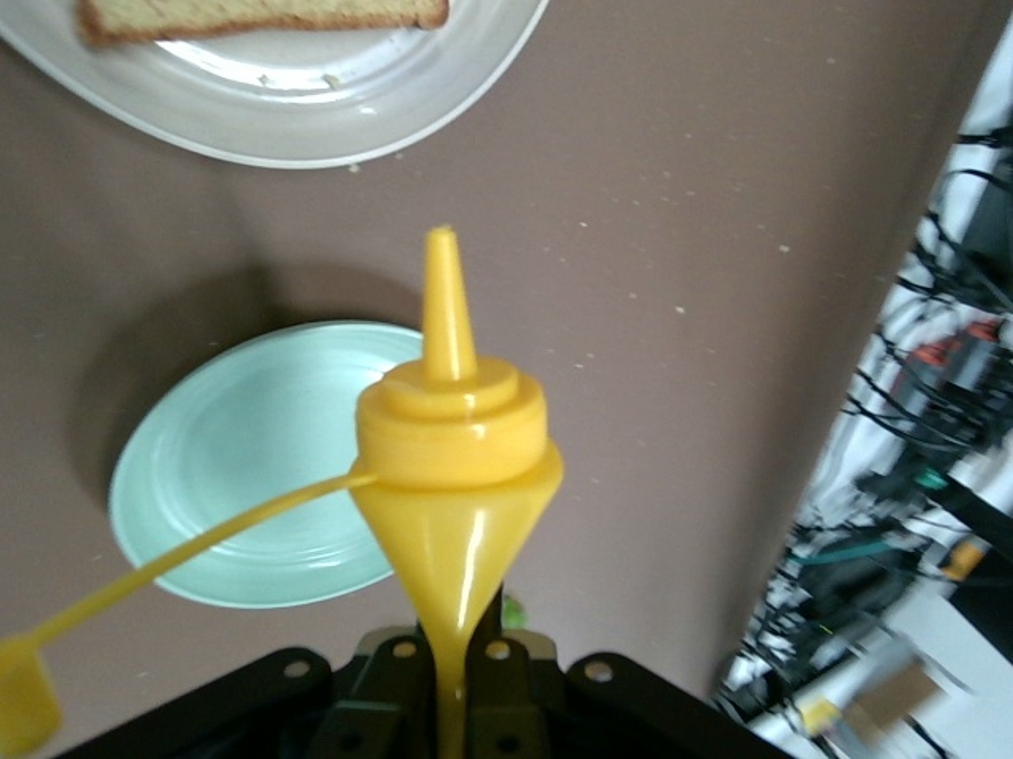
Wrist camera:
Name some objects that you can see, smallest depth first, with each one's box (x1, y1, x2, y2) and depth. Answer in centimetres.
clear plate: [0, 0, 548, 168]; 21.9 cm
mint green plate: [111, 323, 421, 609]; 30.4 cm

